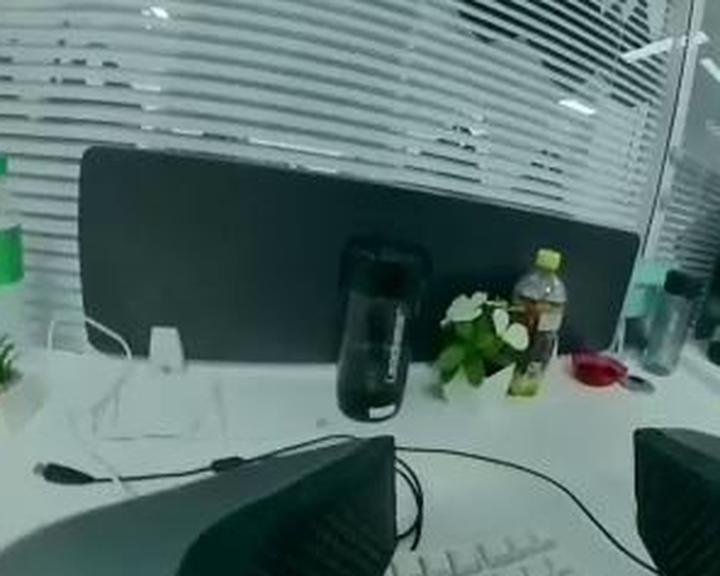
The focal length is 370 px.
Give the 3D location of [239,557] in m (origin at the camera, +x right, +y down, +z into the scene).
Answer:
(-0.021, 0.039, 0.052)

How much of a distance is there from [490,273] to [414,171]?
0.581 ft

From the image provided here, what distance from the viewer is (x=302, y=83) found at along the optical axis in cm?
45.0

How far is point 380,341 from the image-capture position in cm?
37.4

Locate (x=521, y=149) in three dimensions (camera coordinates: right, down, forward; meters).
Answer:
(0.236, -0.217, 0.503)

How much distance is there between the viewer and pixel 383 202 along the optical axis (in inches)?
17.04

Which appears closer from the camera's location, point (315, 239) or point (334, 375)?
point (315, 239)

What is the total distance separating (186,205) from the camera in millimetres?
411

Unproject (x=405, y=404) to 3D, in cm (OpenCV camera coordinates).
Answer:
(4.9, 14.2, 44.5)

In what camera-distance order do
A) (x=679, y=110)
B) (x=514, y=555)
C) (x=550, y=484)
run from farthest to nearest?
(x=679, y=110)
(x=550, y=484)
(x=514, y=555)

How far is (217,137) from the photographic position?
1.497 feet

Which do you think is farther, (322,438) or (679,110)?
(679,110)

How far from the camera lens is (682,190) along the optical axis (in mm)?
522

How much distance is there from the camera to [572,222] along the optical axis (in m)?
0.47

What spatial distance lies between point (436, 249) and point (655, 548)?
1.373 ft

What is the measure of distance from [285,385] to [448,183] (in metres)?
0.34

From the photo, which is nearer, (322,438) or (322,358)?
(322,438)

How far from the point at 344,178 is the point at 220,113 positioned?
18.3 cm

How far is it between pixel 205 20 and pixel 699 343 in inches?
42.27

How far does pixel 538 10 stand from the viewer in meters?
0.44

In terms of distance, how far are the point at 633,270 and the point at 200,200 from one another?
2.127 ft

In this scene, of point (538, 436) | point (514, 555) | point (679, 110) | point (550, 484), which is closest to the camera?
point (514, 555)

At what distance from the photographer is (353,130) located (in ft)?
1.55
